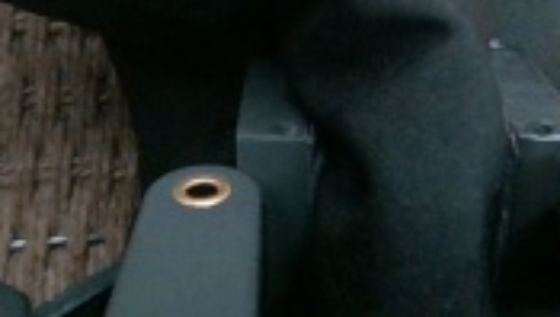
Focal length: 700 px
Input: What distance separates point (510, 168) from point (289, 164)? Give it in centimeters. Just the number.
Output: 2.6
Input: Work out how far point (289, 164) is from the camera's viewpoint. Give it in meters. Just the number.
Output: 0.084
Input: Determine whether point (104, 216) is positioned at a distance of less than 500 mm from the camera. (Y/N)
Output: Y
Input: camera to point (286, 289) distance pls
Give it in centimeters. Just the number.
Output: 8.9
